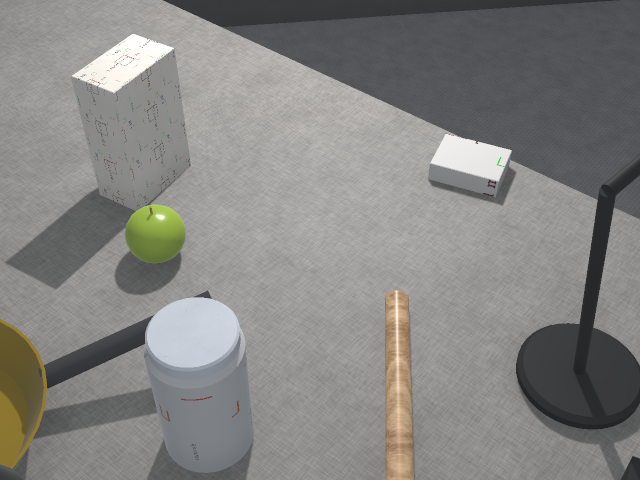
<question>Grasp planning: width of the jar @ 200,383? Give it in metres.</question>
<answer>It's about 0.079 m across.</answer>
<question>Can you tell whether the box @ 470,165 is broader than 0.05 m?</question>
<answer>Yep.</answer>
